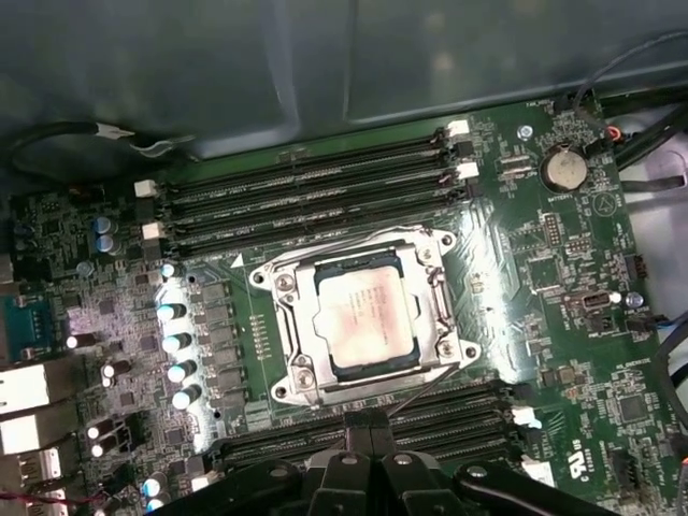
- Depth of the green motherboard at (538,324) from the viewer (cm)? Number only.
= 21.1
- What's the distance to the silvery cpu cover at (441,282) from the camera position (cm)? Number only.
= 20.5
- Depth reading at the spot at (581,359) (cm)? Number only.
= 21.1
